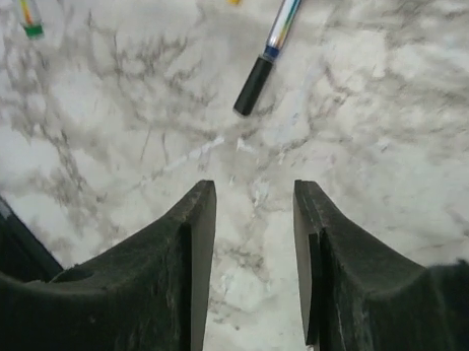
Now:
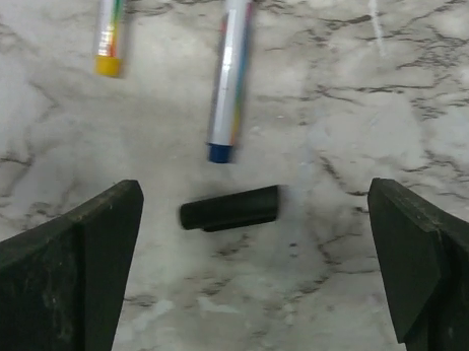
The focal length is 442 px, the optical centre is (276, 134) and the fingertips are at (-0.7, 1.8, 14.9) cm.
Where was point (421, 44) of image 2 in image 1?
[401, 1]
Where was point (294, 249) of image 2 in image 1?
[294, 119]
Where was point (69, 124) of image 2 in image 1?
[207, 29]
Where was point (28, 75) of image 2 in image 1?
[198, 1]
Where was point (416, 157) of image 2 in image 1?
[380, 71]
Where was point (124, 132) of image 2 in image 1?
[230, 37]
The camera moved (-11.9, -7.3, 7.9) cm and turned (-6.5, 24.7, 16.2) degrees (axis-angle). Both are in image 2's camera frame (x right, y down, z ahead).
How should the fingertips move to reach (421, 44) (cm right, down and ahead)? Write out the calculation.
In image 1: (401, 1)
Lens distortion: small
With the camera's turn undone = (401, 1) rotated by (6.5, -24.7, -16.2) degrees = (159, -58)
Shift in x = 159 - 421 = -262 px
Pixels from centre = 159 - 276 = -117 px
Depth = (focal length * move right - pixels from centre * move ahead) / shift = (442 * (-11.9) - (-117) * 7.9) / (-262) = (-5259.8 - (-924.3)) / (-262) = -4335.5 / (-262) = 16.5 cm
Right of the camera = (x - centre x) * depth / focal length = (421 - 276) * 16.5 / 442 = 5.4 cm
Down from the camera = (y - centre y) * depth / focal length = (44 - 134) * 16.5 / 442 = -3.4 cm
Offset = (right, down, depth) - fingertips = (5.4, -3.4, 16.5) - (-0.7, 1.8, 14.9) = (6.1, -5.2, 1.6) cm
Would the fingertips close on that exact spot? no
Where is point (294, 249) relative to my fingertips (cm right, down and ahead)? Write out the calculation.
In image 1: (294, 119)
Lens distortion: small
With the camera's turn undone = (294, 119) rotated by (6.5, -24.7, -16.2) degrees = (82, 89)
Shift in x = 82 - 294 = -212 px
Pixels from centre = 82 - 276 = -194 px
Depth = (focal length * move right - pixels from centre * move ahead) / shift = (442 * (-11.9) - (-194) * 7.9) / (-212) = (-5259.8 - (-1532.6)) / (-212) = -3727.2 / (-212) = 17.6 cm
Right of the camera = (x - centre x) * depth / focal length = (294 - 276) * 17.6 / 442 = 0.7 cm
Down from the camera = (y - centre y) * depth / focal length = (249 - 134) * 17.6 / 442 = 4.6 cm
Offset = (right, down, depth) - fingertips = (0.7, 4.6, 17.6) - (-0.7, 1.8, 14.9) = (1.4, 2.8, 2.7) cm
Would the fingertips close on that exact spot? no
